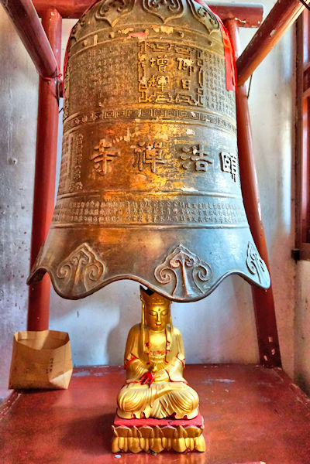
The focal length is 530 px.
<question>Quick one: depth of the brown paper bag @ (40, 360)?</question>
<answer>206.1 centimeters from the camera.</answer>
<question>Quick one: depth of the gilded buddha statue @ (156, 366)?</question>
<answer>186.1 centimeters from the camera.</answer>
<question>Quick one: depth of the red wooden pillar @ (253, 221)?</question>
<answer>223.7 centimeters from the camera.</answer>
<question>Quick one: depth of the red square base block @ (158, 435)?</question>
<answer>170.5 centimeters from the camera.</answer>
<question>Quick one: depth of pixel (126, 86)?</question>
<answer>153.3 centimeters from the camera.</answer>
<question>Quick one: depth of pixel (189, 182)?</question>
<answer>151.8 centimeters from the camera.</answer>
